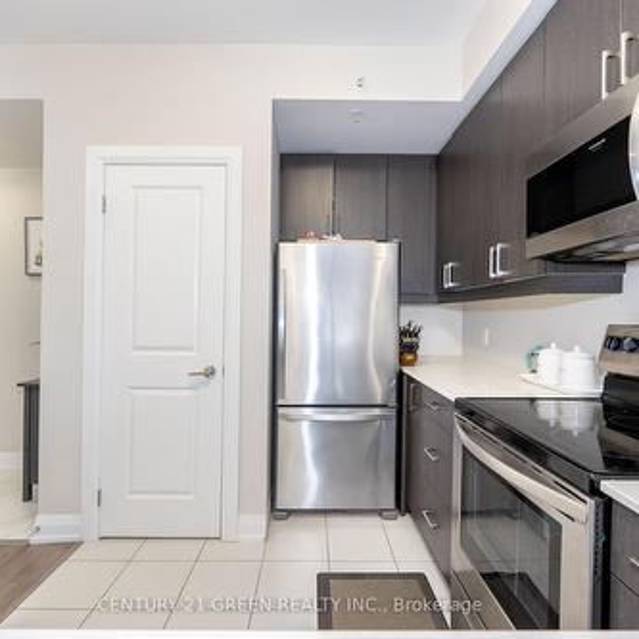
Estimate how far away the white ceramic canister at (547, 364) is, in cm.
209.4
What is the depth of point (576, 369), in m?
1.953
